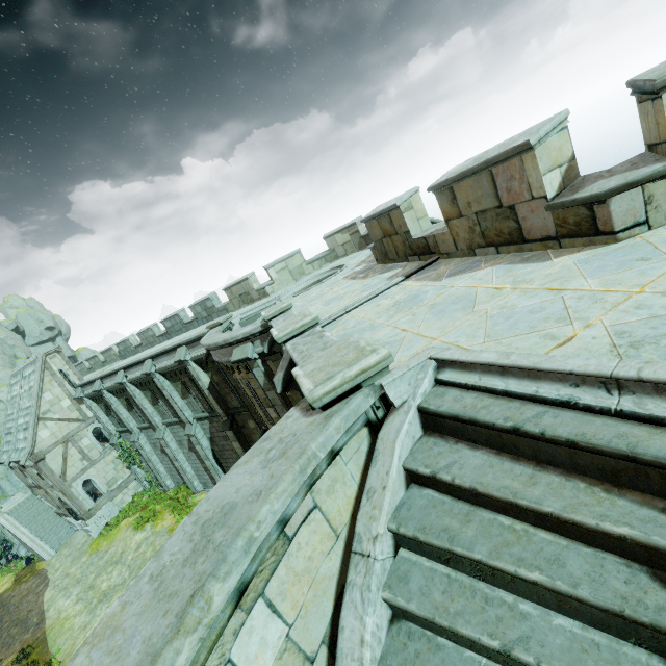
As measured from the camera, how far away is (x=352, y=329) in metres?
5.62

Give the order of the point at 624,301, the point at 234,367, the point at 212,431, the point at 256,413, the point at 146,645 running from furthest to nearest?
the point at 212,431, the point at 256,413, the point at 234,367, the point at 624,301, the point at 146,645

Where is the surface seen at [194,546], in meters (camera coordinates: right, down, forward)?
(-0.97, 1.49, 2.32)

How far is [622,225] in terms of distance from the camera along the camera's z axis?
12.3ft

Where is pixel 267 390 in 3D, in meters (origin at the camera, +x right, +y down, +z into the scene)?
(-2.15, 1.91, 11.02)

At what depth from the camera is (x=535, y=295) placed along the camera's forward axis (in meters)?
3.62

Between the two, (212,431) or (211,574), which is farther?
(212,431)

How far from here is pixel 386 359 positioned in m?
3.20

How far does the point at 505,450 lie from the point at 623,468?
74 centimetres

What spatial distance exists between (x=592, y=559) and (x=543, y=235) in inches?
158

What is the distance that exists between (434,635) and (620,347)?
96.9 inches

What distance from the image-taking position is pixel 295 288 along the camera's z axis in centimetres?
1588

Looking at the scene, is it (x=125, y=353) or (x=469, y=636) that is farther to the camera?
(x=125, y=353)

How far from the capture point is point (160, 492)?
2503 cm

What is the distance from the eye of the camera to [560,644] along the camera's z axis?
1.90m

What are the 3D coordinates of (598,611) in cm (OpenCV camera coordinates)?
(146, 153, 183)

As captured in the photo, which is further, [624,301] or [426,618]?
[624,301]

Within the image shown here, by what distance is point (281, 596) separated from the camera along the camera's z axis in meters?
2.44

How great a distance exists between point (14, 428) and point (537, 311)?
1410 inches

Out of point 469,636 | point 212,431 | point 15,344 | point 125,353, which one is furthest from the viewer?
point 15,344

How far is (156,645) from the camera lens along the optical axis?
5.74 feet

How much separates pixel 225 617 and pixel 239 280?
17563 millimetres

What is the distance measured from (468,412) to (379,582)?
150 cm
